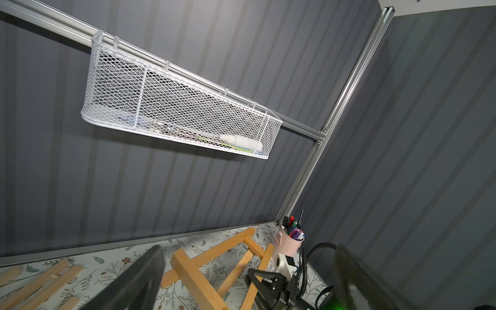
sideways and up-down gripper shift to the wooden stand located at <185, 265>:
left 5 in, down 9 in
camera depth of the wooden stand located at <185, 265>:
13 in
